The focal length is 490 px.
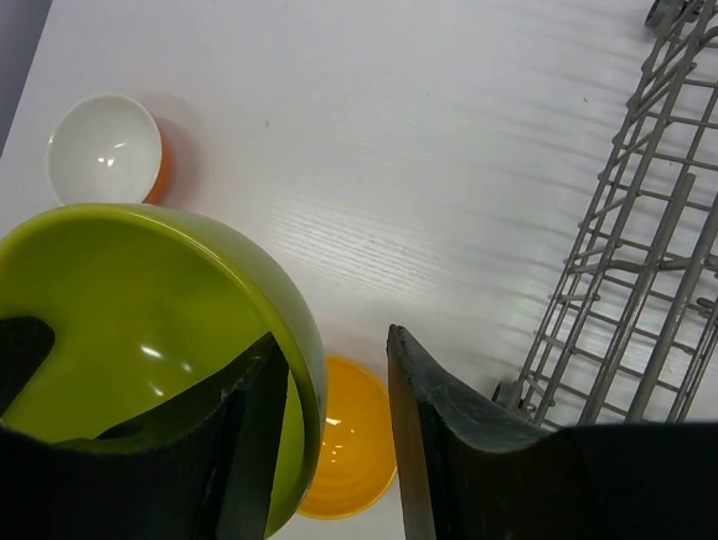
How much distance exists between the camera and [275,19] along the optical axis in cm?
46.1

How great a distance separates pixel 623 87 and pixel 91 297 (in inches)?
16.39

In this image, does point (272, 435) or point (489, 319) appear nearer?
point (272, 435)

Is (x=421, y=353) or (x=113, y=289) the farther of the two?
(x=113, y=289)

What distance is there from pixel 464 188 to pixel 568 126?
9.8 cm

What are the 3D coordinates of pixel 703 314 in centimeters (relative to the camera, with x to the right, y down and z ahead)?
(24.7, 3.2, 34.9)

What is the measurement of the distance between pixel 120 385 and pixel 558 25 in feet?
1.397

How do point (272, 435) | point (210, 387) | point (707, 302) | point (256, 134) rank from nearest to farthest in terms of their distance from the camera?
1. point (210, 387)
2. point (272, 435)
3. point (707, 302)
4. point (256, 134)

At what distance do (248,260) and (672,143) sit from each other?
0.380m

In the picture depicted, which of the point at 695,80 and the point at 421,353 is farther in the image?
the point at 695,80

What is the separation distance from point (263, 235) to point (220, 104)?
0.441 feet

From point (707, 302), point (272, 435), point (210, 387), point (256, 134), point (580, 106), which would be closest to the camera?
point (210, 387)

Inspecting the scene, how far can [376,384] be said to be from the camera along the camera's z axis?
1.238ft

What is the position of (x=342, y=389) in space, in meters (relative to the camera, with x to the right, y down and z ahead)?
(-0.013, 0.097, 0.399)

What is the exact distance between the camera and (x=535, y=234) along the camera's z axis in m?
0.403

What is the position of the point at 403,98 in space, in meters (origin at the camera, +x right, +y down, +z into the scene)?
(0.039, -0.150, 0.432)

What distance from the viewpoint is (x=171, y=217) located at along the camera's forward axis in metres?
0.118

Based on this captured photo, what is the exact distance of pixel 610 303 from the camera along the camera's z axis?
376 millimetres

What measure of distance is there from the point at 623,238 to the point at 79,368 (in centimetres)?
37.3

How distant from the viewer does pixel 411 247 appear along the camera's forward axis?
1.383 ft

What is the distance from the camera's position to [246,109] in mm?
460

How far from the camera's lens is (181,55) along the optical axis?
0.477 metres

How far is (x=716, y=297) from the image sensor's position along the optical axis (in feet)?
1.163
